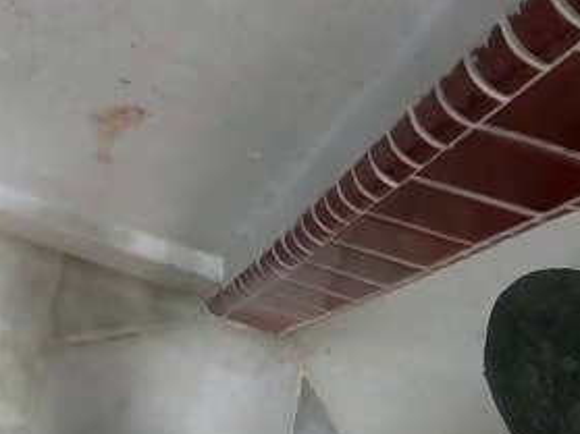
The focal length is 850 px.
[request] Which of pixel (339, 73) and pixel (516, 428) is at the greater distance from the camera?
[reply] pixel (339, 73)
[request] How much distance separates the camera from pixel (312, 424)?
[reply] 70 centimeters
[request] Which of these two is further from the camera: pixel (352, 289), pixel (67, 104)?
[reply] pixel (352, 289)
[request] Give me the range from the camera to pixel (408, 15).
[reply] 24 centimeters
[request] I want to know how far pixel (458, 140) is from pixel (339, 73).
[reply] 5 centimeters
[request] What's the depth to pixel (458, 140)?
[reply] 25 centimeters
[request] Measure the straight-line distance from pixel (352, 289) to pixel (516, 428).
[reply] 38 centimeters
